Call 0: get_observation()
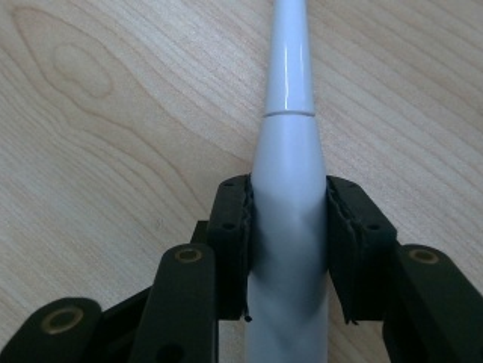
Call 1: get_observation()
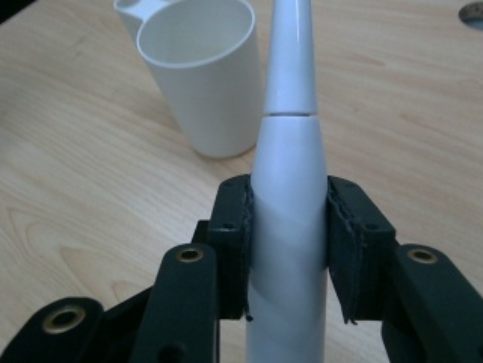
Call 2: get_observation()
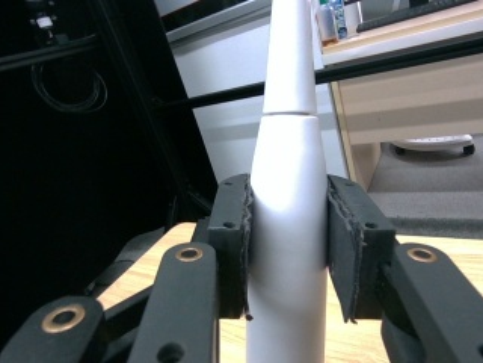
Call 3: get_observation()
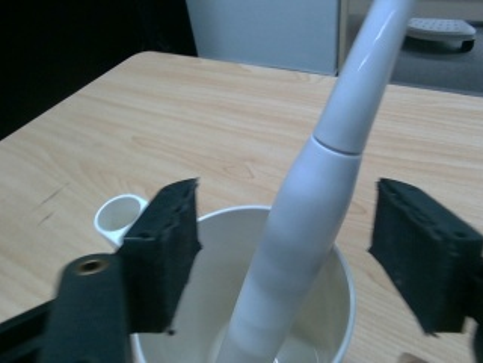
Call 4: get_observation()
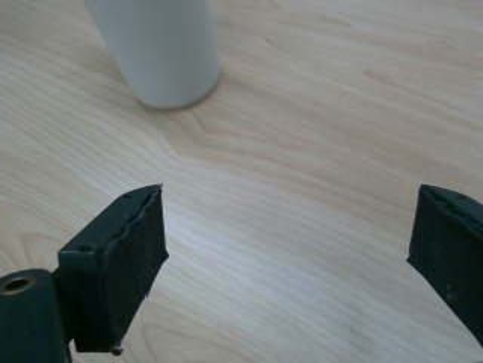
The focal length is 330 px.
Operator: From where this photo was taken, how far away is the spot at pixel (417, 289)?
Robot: 6.0 inches
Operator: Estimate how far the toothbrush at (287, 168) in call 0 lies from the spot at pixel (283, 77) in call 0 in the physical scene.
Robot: 0.9 inches
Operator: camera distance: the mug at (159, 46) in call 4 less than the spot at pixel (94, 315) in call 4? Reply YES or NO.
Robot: NO
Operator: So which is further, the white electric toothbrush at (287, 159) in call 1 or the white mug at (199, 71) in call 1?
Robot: the white mug
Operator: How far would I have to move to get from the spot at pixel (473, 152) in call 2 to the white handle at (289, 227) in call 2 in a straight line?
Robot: 75.9 inches
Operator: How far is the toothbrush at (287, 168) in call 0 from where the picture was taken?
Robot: 3.3 inches
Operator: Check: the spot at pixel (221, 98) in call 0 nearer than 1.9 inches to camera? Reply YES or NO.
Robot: NO
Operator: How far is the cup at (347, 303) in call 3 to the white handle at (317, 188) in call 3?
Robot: 1.6 inches
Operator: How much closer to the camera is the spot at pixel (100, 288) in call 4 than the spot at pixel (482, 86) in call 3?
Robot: 48.2 inches
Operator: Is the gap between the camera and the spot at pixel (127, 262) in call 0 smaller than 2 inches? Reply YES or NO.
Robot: NO
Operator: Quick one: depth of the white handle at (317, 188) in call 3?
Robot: 3.9 inches
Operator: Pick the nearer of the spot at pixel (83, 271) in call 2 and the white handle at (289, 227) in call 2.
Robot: the white handle at (289, 227) in call 2
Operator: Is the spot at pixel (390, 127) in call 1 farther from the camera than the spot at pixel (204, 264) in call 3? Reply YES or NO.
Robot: YES
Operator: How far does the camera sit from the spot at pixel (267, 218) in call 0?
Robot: 3.3 inches
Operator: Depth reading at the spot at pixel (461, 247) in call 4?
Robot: 2.9 inches
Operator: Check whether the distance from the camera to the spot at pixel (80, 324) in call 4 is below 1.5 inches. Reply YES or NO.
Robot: NO
